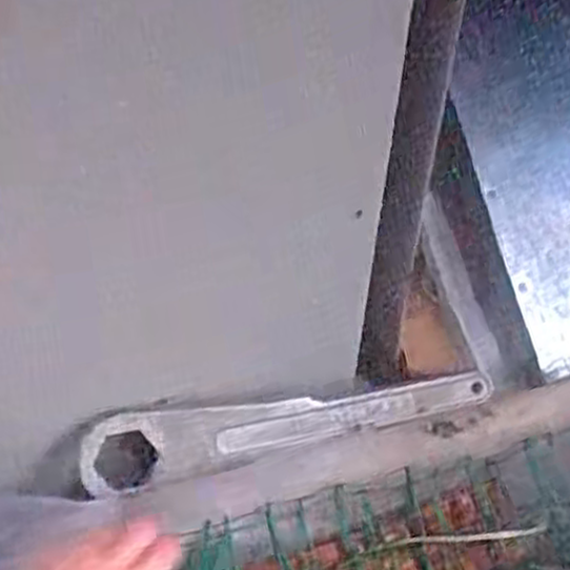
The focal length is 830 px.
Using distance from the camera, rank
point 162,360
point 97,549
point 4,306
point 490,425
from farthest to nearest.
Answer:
point 490,425 > point 162,360 > point 4,306 > point 97,549

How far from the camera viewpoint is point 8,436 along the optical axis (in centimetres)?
60.5

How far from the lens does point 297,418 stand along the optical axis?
654mm

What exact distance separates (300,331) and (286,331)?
0.012 m

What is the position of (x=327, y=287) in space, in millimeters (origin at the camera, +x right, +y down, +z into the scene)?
(32, 2, 634)

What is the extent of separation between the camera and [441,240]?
66.9cm

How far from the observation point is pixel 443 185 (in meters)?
0.643

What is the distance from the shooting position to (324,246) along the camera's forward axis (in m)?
0.605

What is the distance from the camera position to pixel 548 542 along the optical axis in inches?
25.17

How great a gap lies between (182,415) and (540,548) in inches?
11.45

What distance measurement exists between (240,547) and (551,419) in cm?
28.7

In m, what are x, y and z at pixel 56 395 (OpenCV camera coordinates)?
(-0.167, 0.081, 0.598)

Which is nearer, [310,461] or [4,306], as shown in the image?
[4,306]

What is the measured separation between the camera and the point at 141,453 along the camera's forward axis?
624 mm

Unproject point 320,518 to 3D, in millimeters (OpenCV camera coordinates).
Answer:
(26, 173, 611)

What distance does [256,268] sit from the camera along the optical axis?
59.2cm

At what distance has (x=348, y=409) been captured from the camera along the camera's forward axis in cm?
66.5

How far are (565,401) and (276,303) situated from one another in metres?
0.269

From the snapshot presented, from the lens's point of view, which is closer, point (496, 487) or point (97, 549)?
point (97, 549)

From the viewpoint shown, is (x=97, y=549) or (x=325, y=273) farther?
(x=325, y=273)

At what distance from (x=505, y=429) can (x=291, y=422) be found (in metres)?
0.176

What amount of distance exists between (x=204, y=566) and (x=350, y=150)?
294 millimetres

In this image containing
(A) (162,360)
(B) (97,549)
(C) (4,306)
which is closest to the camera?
(B) (97,549)
